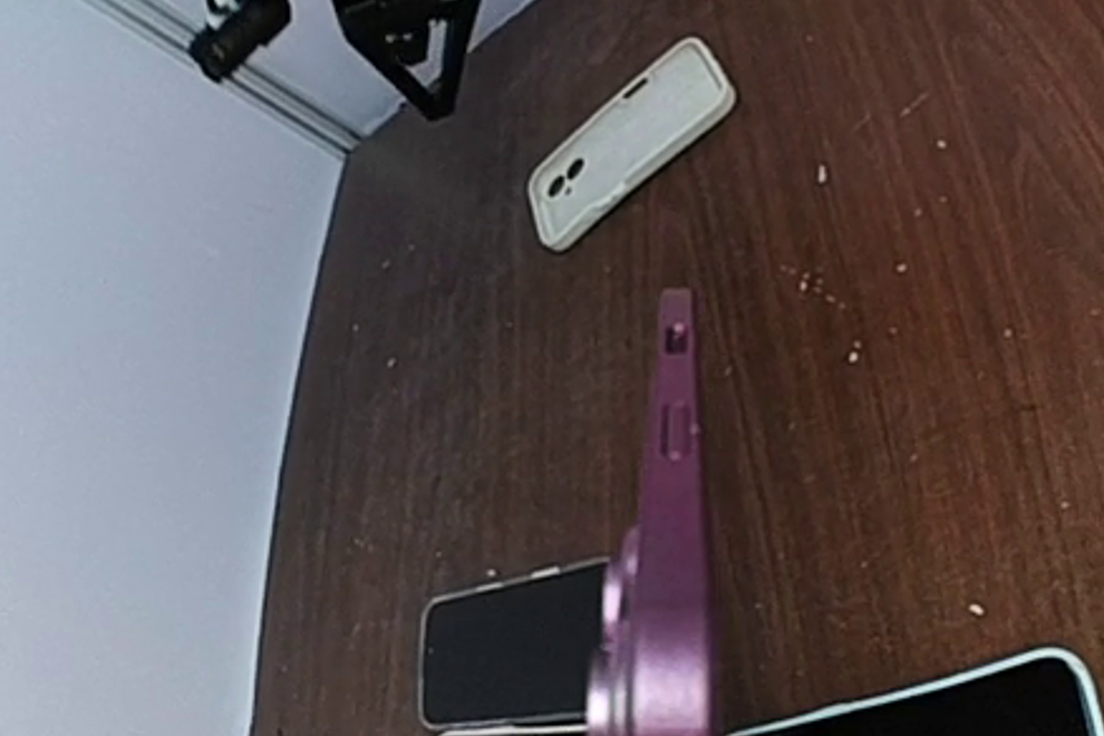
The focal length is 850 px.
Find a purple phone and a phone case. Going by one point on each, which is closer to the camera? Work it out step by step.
Purple phone: at (651, 686), depth ~ 6.6 cm
Phone case: at (679, 99), depth ~ 50.4 cm
Compare the depths: 6.6 < 50.4
Closer to the camera: purple phone
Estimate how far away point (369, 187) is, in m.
0.781
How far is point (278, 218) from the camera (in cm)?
80.1
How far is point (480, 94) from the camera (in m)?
0.702
